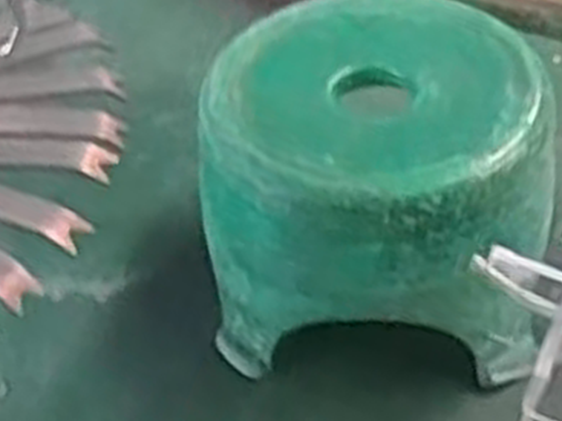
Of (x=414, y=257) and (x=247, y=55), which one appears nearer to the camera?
(x=414, y=257)

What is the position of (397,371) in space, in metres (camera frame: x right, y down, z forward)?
(0.074, 0.102, 0.752)

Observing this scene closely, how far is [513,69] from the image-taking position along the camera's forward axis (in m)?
0.712

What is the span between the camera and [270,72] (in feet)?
2.388

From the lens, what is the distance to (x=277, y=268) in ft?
2.296

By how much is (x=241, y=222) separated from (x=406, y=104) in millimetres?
122

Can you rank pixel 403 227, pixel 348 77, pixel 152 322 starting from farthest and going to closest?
pixel 152 322 → pixel 348 77 → pixel 403 227

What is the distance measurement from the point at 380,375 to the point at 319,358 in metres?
0.041

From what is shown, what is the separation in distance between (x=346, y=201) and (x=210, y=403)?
7.26 inches

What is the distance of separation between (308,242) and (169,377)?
0.524 feet

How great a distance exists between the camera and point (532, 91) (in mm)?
699

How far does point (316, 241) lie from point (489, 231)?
0.099 meters

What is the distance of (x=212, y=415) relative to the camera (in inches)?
29.48

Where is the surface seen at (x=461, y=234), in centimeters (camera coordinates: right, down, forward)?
(10.1, 1.4, 66.2)

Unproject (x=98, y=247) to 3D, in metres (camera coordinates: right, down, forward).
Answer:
(-0.131, 0.026, 0.850)

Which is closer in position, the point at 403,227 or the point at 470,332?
the point at 403,227

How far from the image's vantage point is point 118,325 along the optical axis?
2.628ft

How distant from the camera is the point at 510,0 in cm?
78.3

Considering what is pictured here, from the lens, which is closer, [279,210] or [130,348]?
[279,210]

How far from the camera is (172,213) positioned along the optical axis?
84.9 cm

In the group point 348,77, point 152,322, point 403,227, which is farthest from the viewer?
point 152,322

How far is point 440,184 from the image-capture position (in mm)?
650

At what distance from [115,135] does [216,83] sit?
373 mm
